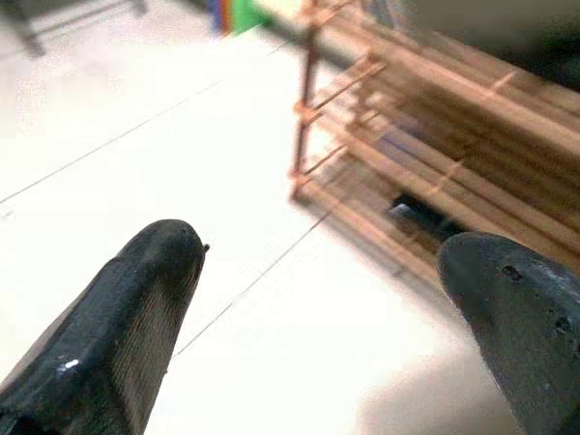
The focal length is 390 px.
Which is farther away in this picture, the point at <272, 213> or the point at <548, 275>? the point at <272, 213>
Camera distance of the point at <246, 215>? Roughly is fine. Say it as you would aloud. thirty-six inches
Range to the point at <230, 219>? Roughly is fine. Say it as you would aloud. thirty-six inches
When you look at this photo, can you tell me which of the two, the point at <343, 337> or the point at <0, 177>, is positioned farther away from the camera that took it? the point at <0, 177>
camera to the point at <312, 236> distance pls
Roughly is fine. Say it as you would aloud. thirty-five inches
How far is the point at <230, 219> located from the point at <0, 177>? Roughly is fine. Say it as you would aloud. twenty-three inches
